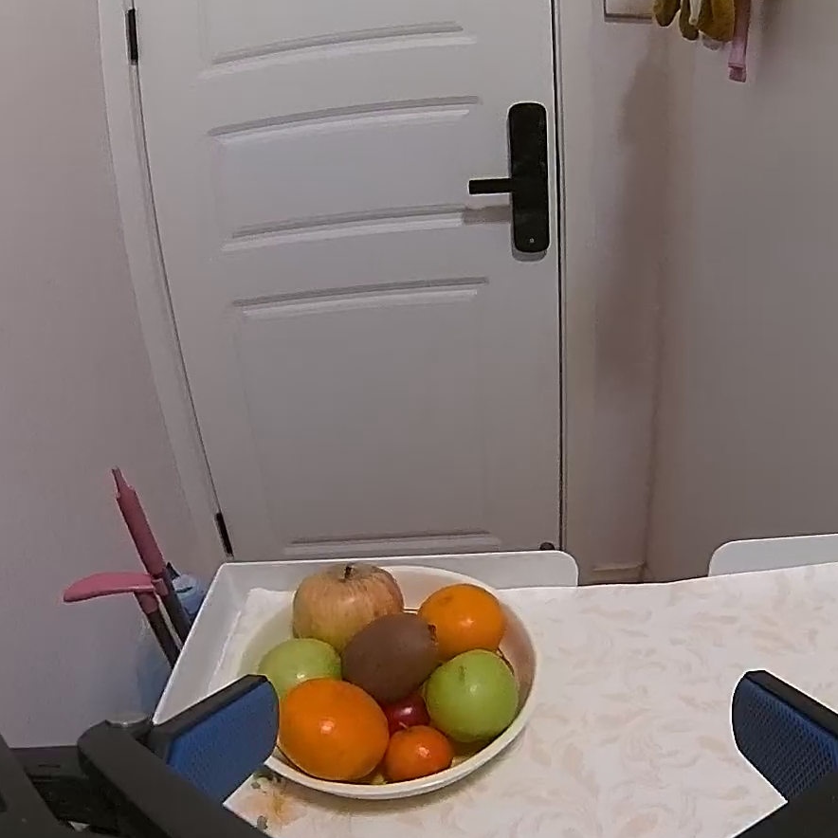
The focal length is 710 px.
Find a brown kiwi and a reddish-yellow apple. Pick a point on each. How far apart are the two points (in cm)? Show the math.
Brown kiwi: pixel (390, 657), depth ≈ 38.8 cm
Reddish-yellow apple: pixel (347, 603), depth ≈ 43.1 cm
Gap across the image ≈ 4.2 cm
Depth gap = 43.1 - 38.8 = 4.3 cm
Straight-line distance = √(gap across the image² + depth gap²) = √(4.2² + 4.3²) = 6.0 cm
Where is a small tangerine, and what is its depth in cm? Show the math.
Position in the image: (418, 752)
Opposite edges: (383, 759), (452, 746)
Size in pixels = √((452 - 383)² + (759 - 746)²) = 70 px
Real size ≈ 3.9 cm
Depth = focal length × real size / size in pixels = 710 × 3.9 / 70 = 39.6 cm
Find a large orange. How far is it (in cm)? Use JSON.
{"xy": [333, 728], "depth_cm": 35.1}
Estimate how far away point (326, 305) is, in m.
1.262
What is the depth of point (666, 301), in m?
1.237
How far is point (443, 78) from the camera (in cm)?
104.5
